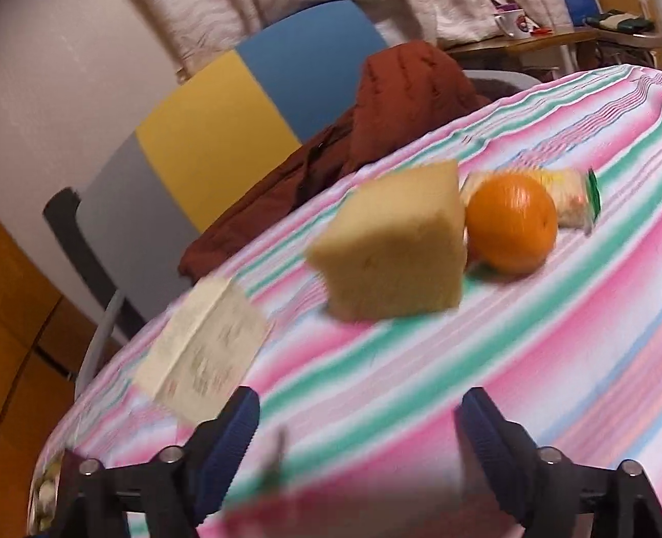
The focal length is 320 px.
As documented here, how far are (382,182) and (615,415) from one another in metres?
0.17

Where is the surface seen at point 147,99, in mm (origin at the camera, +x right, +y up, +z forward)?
(-650, 611, 852)

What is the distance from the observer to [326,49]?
0.71 meters

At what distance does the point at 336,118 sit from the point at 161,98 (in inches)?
25.51

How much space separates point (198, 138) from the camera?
75.3 centimetres

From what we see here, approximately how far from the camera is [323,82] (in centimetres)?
73.6

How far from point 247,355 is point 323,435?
0.283 ft

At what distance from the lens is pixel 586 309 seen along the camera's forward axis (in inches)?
4.34

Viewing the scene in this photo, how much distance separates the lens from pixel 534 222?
126 mm

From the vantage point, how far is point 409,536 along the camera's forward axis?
0.08 meters

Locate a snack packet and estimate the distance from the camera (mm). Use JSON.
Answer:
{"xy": [573, 196], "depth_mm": 142}

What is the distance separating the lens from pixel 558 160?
19.5 cm

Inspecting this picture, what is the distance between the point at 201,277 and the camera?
2.217ft

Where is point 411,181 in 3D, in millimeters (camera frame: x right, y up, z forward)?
(43, 49, 164)

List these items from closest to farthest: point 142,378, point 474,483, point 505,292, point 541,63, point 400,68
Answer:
point 474,483
point 505,292
point 142,378
point 400,68
point 541,63

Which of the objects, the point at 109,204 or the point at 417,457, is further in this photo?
the point at 109,204

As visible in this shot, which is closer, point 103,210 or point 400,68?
point 400,68

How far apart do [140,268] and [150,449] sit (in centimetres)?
80.5
